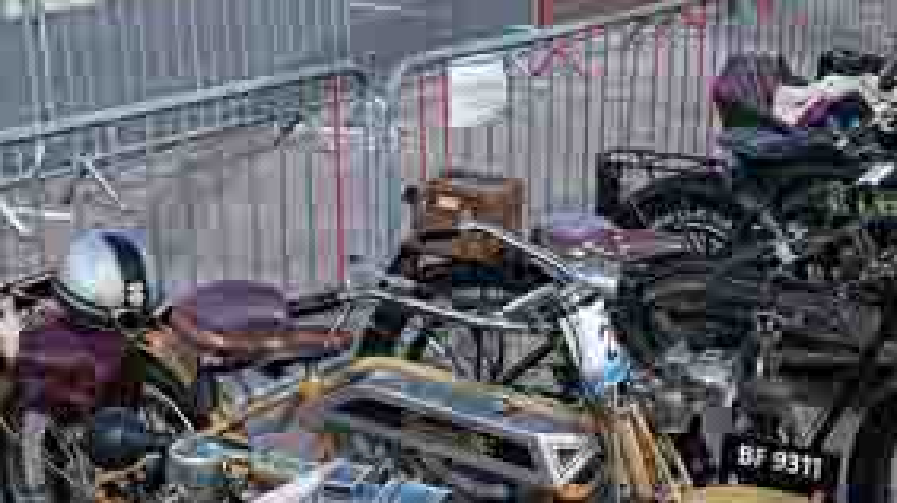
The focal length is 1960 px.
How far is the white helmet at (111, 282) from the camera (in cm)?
480.5
